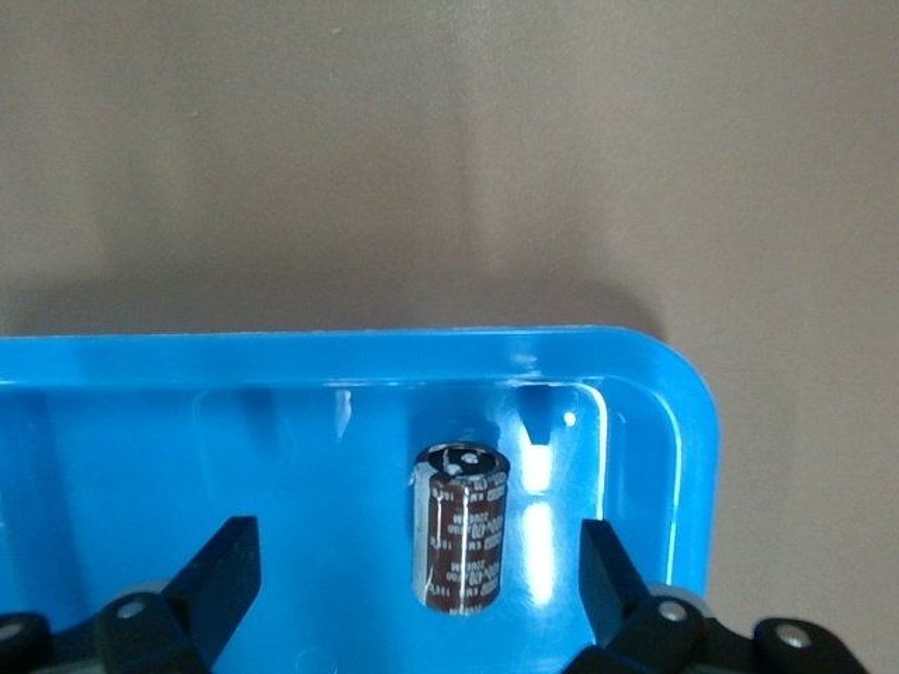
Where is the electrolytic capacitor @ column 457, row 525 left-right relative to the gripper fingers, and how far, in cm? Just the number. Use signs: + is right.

1.1

